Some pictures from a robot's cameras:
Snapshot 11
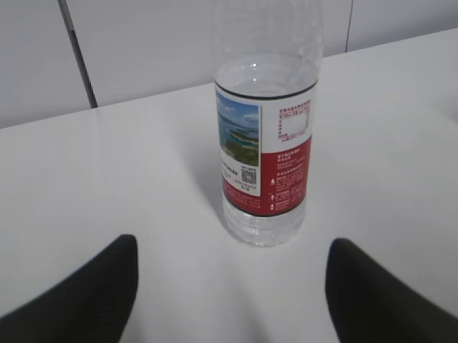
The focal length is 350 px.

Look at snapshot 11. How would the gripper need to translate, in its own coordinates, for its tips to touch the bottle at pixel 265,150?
1.8 cm right / 0.5 cm up / 8.9 cm forward.

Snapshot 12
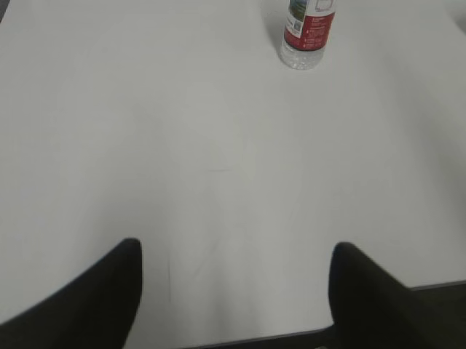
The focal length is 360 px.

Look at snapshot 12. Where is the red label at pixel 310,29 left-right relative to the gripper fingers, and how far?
9.4 cm right.

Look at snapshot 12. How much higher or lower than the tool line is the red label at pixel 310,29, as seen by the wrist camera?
6.7 cm up.

